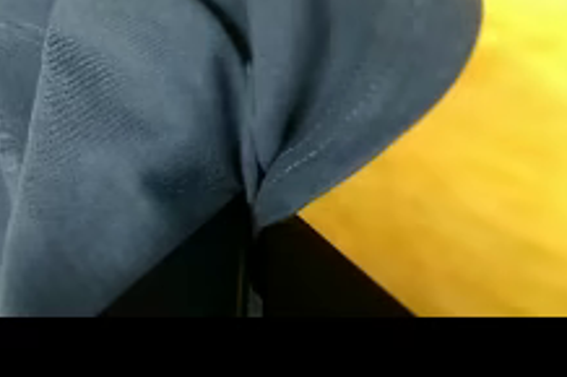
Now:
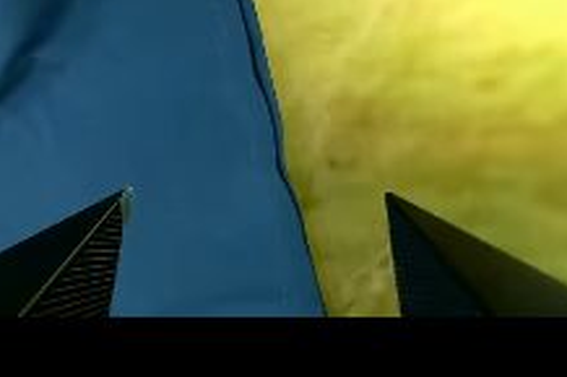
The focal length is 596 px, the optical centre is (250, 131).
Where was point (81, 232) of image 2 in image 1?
on the gripper
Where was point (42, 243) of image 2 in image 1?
on the gripper
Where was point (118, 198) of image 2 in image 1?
on the gripper
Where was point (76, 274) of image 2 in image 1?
on the gripper
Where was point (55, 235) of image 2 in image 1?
on the gripper
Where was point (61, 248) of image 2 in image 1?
on the gripper
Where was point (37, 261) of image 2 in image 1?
on the gripper
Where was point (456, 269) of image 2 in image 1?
on the gripper
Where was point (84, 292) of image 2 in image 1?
on the gripper
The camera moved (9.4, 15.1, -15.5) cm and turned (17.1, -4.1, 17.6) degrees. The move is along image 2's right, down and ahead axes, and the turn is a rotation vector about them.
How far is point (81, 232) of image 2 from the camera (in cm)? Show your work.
In image 1: it moves with the camera, so can't triangulate
Depth by eye ≈ 16.0 cm
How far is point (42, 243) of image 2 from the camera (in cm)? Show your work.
In image 1: it moves with the camera, so can't triangulate
Depth by eye ≈ 15.3 cm
